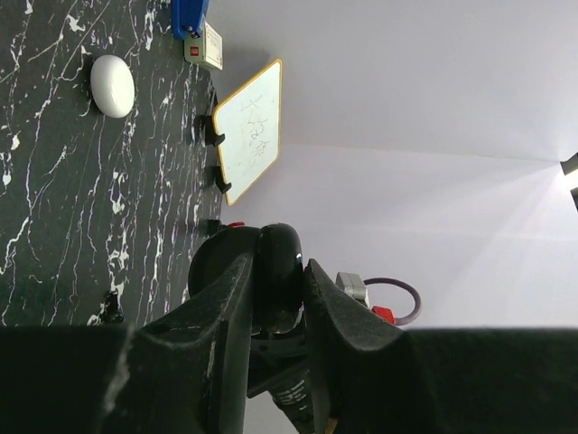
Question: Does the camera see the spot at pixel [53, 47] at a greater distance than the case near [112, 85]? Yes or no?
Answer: No.

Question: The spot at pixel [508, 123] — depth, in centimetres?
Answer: 87.4 cm.

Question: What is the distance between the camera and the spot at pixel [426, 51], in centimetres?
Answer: 69.3 cm.

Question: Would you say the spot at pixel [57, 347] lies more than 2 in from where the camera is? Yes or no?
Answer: No.

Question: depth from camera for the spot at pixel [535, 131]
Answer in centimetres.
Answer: 89.4 cm.

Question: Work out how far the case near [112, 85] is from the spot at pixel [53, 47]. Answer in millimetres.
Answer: 51 mm.

